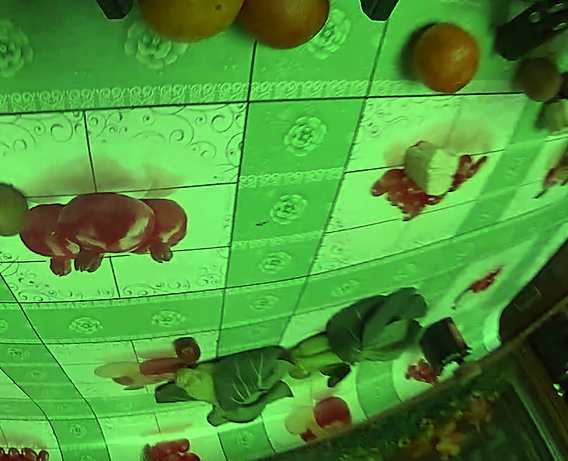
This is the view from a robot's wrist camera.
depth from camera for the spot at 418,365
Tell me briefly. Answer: I'd estimate 0.608 m.
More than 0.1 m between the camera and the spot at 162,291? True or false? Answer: true
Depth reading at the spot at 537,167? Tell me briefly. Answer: 0.321 m or so.
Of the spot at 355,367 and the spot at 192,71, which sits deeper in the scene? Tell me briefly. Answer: The spot at 355,367 sits farther back.
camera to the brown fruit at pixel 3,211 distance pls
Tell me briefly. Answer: 0.153 m from the camera.
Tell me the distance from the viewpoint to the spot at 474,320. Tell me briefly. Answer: 0.631 m.
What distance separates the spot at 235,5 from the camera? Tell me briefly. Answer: 0.109 m or so.
